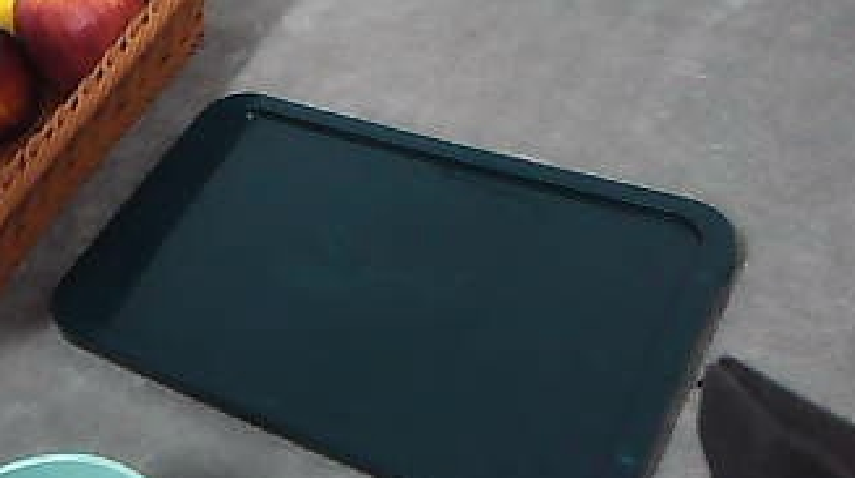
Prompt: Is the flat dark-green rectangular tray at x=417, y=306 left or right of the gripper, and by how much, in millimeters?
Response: Roughly 62mm right.

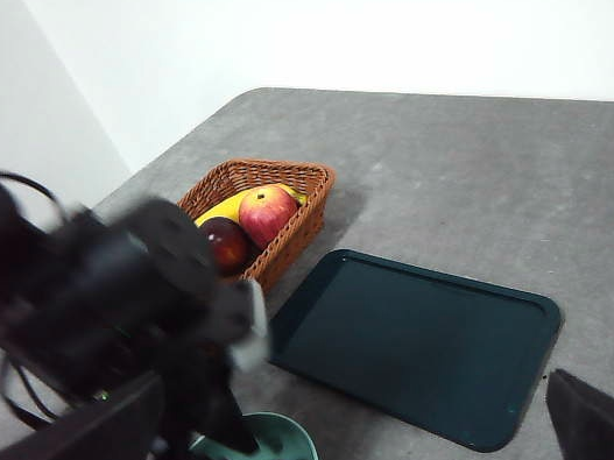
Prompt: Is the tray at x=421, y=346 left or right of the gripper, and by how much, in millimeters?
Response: Roughly 62mm right.

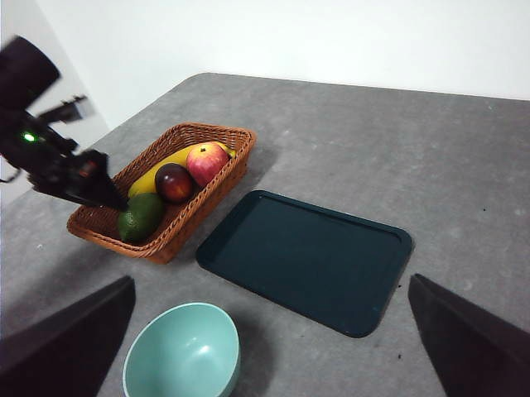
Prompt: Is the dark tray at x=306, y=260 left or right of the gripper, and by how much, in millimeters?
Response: Roughly 46mm right.

